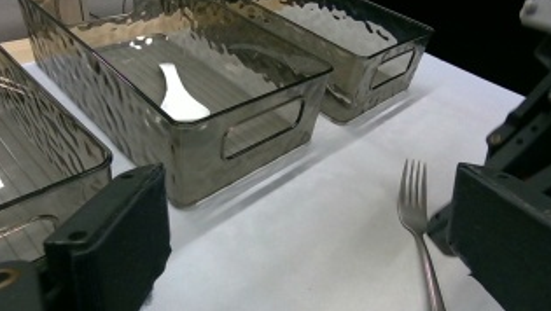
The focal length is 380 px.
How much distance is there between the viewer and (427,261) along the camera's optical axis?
266 mm

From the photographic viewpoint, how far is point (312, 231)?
10.85 inches

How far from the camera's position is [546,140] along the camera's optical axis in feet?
0.640

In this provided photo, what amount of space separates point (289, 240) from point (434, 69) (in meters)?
0.388

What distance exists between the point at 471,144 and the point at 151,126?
1.075 feet

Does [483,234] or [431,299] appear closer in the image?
[483,234]

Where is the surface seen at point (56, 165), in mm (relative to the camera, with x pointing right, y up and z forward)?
(-156, -7, 271)

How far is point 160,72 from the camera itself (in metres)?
0.409

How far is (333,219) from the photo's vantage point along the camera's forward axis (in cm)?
28.8

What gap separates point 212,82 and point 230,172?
15.8 centimetres

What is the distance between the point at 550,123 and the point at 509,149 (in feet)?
0.073

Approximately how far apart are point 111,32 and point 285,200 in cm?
29.4

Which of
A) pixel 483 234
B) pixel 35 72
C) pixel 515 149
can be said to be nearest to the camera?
pixel 483 234

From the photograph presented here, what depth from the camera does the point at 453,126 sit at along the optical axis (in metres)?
0.423

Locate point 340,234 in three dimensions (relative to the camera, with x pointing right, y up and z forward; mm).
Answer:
(47, -58, 277)

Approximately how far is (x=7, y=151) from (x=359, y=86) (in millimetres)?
299

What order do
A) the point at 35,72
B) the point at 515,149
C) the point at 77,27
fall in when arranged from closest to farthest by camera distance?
the point at 515,149
the point at 35,72
the point at 77,27

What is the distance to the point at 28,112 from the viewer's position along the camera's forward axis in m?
0.269

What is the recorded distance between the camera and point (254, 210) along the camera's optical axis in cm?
28.2

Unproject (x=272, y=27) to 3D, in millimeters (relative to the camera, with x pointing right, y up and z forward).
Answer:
(-4, 134, 396)

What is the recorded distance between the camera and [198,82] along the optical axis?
1.327 feet

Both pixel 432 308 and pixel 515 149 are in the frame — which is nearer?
pixel 515 149

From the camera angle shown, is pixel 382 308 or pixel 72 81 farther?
pixel 72 81
